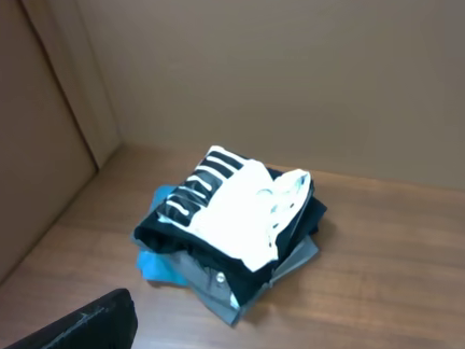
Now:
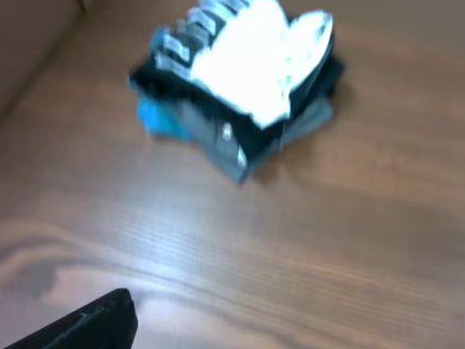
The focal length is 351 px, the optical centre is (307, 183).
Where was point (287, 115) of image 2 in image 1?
[275, 260]
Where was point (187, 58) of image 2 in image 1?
[186, 216]
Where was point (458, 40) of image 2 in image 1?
[420, 175]
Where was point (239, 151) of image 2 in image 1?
[231, 296]
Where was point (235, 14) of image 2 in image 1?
[227, 178]
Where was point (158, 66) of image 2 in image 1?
[160, 220]
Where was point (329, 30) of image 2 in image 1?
[308, 182]
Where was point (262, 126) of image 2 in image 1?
[252, 270]
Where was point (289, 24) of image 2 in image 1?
[273, 180]
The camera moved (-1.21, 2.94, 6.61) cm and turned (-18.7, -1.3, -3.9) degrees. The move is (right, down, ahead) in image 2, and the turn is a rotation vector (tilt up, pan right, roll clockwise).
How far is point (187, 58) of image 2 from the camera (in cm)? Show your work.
Same point in image 1: (186, 216)
Lens distortion: small
Corrected for the turn = (186, 216) rotated by (18.7, 1.3, 3.9) degrees = (194, 92)
Shift in y = 92 - 58 = 34 px
Pixels from centre = 92 - 183 = -91 px
Depth = (focal length * move down - pixels from centre * move ahead) / shift = (351 * 2.94 - (-91) * 6.61) / 34 = (1031.94 - (-601.51)) / 34 = 1633.45 / 34 = 48.0 cm
